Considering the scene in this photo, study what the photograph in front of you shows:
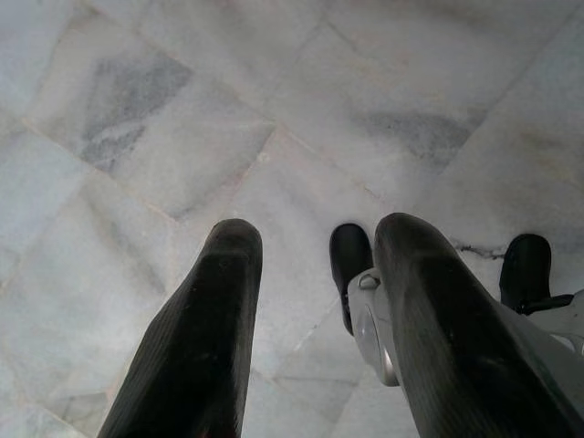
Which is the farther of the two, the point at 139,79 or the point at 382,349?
the point at 139,79

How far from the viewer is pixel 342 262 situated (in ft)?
1.999

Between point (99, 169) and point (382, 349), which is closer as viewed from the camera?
point (382, 349)

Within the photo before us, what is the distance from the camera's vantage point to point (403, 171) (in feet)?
2.062

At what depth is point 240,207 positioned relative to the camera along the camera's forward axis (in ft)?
2.151

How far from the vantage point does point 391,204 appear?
24.86 inches

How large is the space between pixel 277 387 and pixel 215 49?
2.010 feet

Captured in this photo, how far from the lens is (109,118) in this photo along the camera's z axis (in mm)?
673

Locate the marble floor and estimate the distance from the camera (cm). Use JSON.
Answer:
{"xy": [182, 118], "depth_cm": 66.0}

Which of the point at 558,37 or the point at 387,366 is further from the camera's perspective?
the point at 558,37

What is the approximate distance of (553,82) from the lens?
0.603 metres

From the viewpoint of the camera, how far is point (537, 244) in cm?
59.6

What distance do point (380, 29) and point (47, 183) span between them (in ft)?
2.198

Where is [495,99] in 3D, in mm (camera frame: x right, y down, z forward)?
(337, -199, 612)

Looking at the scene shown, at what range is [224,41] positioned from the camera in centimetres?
64.7

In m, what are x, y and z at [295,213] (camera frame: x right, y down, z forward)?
(0.001, -0.010, 0.648)

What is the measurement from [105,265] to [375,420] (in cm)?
56.5

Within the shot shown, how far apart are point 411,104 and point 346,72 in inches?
4.91
